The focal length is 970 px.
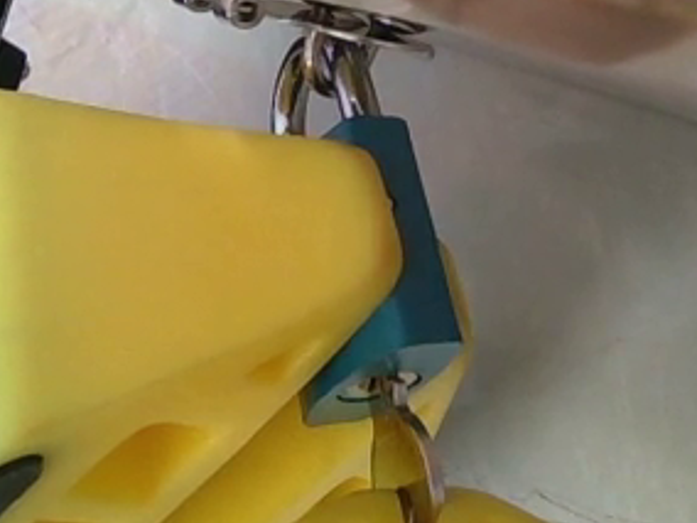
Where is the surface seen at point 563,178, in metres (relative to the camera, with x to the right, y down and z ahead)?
(0.033, -0.013, 0.147)

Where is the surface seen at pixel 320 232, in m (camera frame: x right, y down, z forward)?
(-0.002, -0.003, 0.085)

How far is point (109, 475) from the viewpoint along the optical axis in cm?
8.0

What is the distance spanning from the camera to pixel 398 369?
9.3 centimetres

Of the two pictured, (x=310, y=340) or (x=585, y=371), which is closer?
(x=310, y=340)

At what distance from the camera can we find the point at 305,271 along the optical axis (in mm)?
82

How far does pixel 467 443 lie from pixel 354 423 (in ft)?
0.181

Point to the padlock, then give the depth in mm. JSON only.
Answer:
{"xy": [415, 290], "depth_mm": 90}

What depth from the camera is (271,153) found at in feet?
0.289

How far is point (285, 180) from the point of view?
8.7cm

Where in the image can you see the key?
[411, 480]

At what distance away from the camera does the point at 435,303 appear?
0.295 feet

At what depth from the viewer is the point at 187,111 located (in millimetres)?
256

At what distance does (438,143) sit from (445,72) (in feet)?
0.044

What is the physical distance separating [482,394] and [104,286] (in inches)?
3.55

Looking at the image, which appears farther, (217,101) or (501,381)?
(217,101)

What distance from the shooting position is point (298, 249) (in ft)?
0.272

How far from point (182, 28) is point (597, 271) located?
16.8 cm
